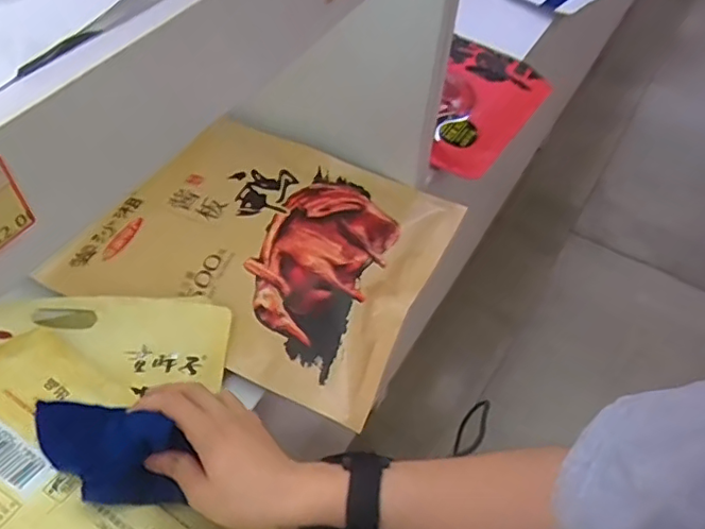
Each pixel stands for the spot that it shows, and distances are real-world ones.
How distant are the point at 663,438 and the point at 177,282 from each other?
474 mm

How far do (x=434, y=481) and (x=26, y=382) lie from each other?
344mm

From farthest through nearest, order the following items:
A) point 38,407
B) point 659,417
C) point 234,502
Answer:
point 38,407
point 234,502
point 659,417

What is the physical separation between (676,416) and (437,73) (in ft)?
1.274

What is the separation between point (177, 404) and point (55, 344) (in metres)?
0.161

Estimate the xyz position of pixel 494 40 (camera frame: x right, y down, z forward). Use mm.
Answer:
(339, -534, 1457)

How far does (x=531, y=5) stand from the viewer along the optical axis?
120.8cm

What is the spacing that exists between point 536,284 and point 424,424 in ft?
1.488

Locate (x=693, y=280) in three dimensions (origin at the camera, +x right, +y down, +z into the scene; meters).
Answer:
(0.935, 0.045, 1.666)

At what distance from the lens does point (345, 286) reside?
0.631m

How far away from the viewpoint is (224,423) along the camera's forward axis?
0.480 meters

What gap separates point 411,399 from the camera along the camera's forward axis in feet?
4.799

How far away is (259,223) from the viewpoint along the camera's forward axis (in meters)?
0.683

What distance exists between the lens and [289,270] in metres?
0.643

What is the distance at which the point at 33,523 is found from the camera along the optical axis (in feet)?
1.423

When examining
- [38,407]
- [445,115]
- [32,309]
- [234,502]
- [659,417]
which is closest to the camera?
[659,417]

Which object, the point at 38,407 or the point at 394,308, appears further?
the point at 394,308

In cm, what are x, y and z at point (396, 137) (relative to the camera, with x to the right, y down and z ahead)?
(5.3, -15.4, 74.0)

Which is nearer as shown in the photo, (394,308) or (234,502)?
(234,502)

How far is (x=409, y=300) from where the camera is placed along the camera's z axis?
0.670 metres

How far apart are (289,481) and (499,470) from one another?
15.5cm

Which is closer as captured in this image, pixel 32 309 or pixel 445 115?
pixel 32 309

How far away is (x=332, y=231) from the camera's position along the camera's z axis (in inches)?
26.44
